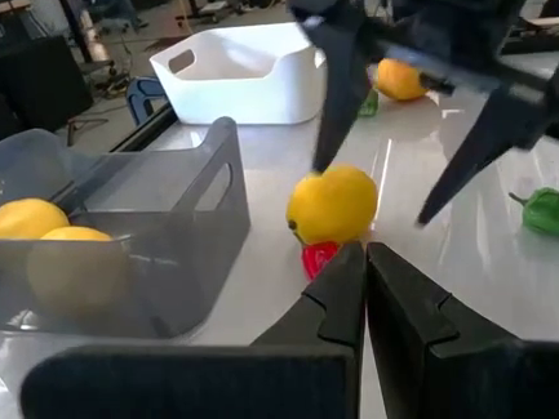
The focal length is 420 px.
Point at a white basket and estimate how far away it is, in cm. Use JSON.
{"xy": [256, 57], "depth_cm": 56.8}
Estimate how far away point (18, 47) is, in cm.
281.6
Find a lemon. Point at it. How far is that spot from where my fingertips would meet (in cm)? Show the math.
Where the fingertips would meet: pixel (368, 263), depth ~ 11.0 cm
Lemon: pixel (333, 200), depth ~ 26.7 cm
Forward = object depth - fingertip depth = 26.7 - 11.0 = 15.7 cm
Right of the fingertips ~ -0.7 cm
Down from the fingertips ~ -1.3 cm
Distance = sqrt(forward**2 + right**2 + down**2) = sqrt(15.7**2 + (-0.7)**2 + (-1.3)**2) = 15.8 cm
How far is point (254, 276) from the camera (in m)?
0.28
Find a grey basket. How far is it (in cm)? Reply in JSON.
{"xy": [162, 199], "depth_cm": 34.4}
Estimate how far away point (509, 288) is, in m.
0.24
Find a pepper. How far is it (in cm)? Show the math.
Location: (551, 213)
Edge pixels: (547, 187), (547, 233)
Apparent span = 233 - 187 = 46 px
Real span ~ 2.9 cm
Depth = focal length * real span / apparent span = 420 * 2.9 / 46 = 26.5 cm
